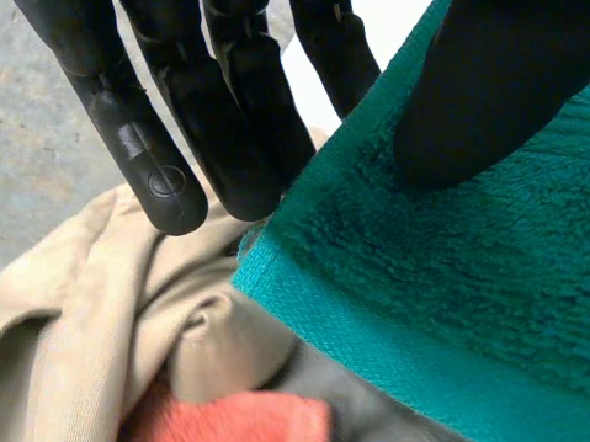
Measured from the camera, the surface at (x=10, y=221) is 534 mm away.
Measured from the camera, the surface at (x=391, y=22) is 376 mm away.
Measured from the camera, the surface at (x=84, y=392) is 176 mm away.
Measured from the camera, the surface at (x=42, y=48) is 514 mm away.
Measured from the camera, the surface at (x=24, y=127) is 521 mm away.
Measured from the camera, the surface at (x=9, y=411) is 182 mm away.
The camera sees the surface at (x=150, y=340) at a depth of 189 mm.
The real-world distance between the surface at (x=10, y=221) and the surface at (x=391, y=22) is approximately 446 mm.
